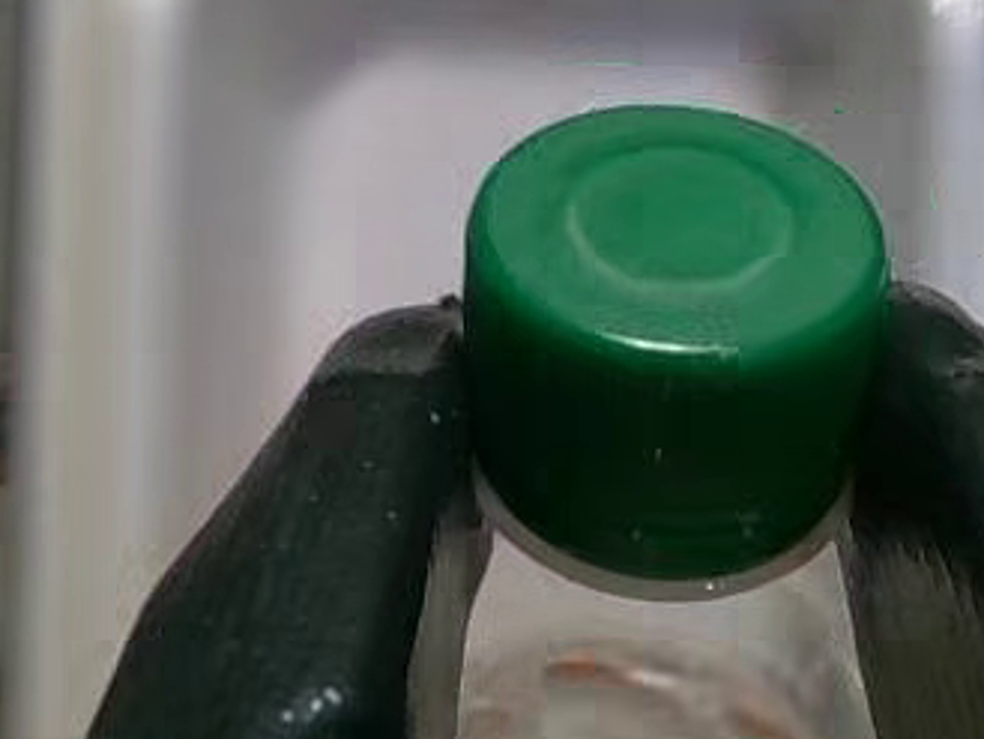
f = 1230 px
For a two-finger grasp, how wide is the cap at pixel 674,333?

I'd put it at 2.8 cm.

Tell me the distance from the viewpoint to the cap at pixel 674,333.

Depth: 7.7 cm.

